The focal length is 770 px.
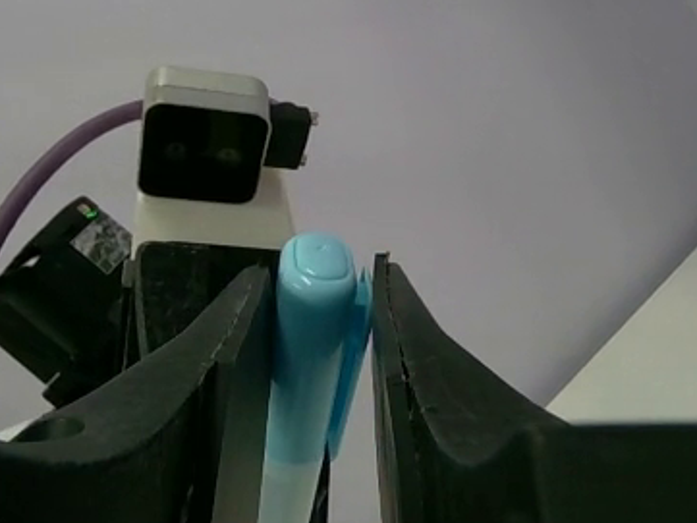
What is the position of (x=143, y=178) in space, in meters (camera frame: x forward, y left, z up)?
(0.263, 0.071, 0.029)

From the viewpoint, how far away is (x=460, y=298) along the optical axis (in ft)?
2.514

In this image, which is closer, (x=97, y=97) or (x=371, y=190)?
(x=97, y=97)

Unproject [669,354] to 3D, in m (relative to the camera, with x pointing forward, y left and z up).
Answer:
(0.687, -0.285, -0.082)

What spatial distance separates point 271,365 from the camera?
5.53 inches

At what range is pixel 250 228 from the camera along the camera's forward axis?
0.858 feet

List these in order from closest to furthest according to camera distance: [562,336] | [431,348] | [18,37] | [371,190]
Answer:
1. [431,348]
2. [18,37]
3. [371,190]
4. [562,336]

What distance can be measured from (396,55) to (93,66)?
0.281m

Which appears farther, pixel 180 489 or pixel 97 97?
pixel 97 97

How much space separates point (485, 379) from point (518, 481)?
55 millimetres

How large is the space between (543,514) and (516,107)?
2.482ft

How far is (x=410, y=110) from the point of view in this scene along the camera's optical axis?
2.406ft

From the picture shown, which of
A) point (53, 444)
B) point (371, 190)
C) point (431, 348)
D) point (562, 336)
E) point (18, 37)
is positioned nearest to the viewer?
point (53, 444)

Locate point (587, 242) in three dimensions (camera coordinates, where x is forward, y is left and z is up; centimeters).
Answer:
(78.8, -24.7, 2.1)

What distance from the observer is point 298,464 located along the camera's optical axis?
0.154 m

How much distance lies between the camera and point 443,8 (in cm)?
72.8

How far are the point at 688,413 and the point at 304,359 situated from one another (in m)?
0.557

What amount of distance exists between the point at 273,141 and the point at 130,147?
42.4 centimetres

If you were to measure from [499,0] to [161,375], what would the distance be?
72.2cm

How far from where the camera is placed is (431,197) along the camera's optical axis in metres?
0.748

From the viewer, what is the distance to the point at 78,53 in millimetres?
659

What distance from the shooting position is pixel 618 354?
0.744m
